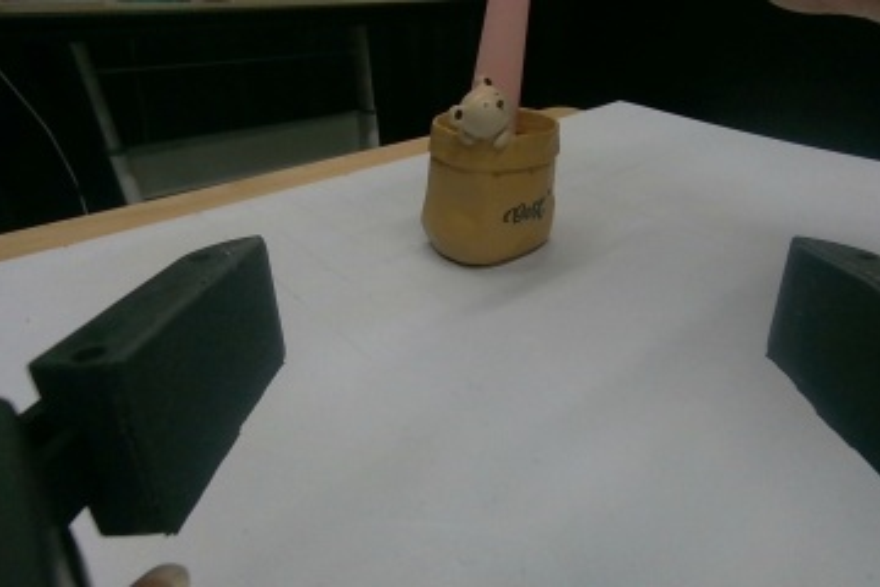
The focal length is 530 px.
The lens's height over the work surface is 16.1 centimeters.
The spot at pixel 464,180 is 5.4 centimeters above the work surface.
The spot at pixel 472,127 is 8.6 centimeters above the work surface.
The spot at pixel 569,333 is 0.0 centimeters above the work surface.
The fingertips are 10.7 centimeters off the work surface.
